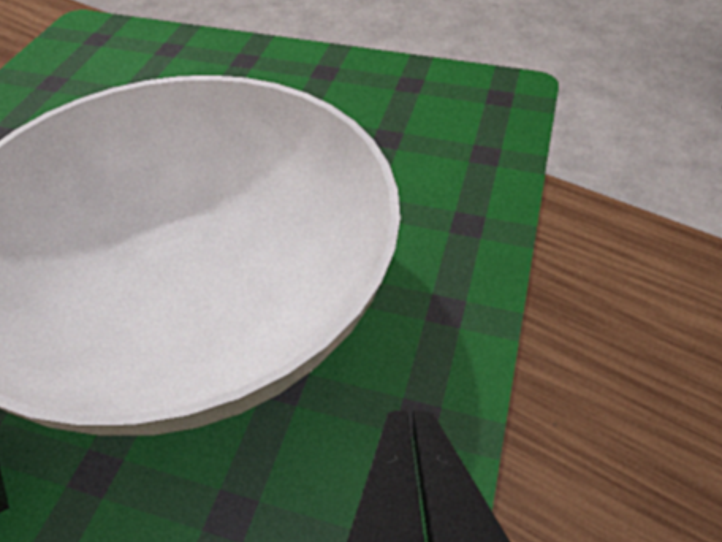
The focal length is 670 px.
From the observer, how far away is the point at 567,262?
29.8 cm

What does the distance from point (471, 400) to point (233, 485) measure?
3.56 inches

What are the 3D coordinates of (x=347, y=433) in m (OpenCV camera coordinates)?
(-0.005, 0.058, 0.243)

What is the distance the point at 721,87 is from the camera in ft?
5.380

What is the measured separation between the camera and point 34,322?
258mm

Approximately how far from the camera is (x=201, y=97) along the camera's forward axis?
300 mm

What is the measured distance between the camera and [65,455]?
0.781 ft

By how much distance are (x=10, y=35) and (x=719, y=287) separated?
0.439 meters

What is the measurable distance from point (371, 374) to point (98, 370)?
0.104 meters

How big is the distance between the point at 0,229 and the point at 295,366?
15.1cm

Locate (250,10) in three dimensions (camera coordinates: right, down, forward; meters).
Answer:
(-0.321, -0.759, 1.925)

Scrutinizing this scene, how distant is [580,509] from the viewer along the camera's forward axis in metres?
0.227

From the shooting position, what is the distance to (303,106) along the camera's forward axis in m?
0.288

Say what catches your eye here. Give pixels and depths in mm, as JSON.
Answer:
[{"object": "bowl", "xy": [155, 255], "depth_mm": 294}]

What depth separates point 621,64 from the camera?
5.621 feet
